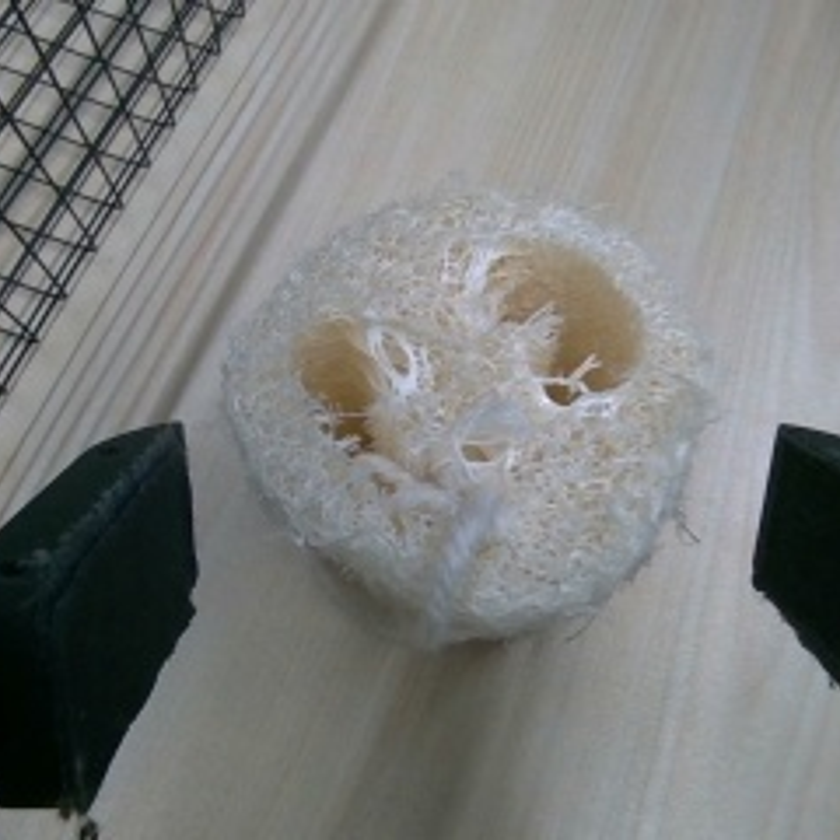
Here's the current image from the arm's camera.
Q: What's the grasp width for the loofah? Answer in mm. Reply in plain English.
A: Roughly 59 mm.
